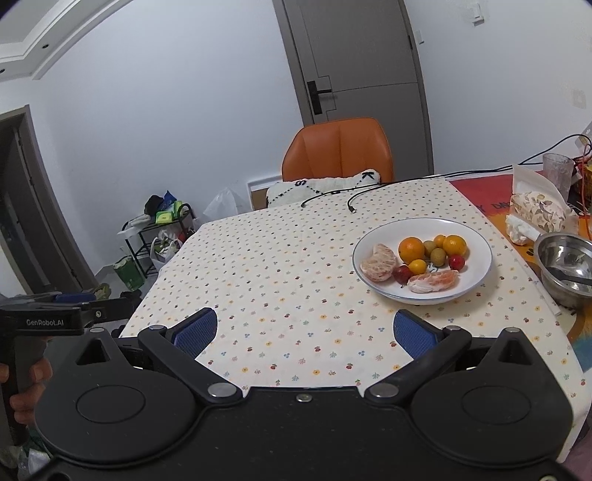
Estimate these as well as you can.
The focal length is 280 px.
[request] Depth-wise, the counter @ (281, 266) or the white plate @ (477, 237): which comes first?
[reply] white plate
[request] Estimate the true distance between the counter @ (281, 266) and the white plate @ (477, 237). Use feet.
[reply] 1.1
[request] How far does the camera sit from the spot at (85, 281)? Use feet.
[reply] 7.3
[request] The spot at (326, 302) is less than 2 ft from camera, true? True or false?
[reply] true
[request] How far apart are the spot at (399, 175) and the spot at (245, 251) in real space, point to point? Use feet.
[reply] 5.4
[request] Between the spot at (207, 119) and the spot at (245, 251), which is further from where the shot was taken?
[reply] spot at (207, 119)
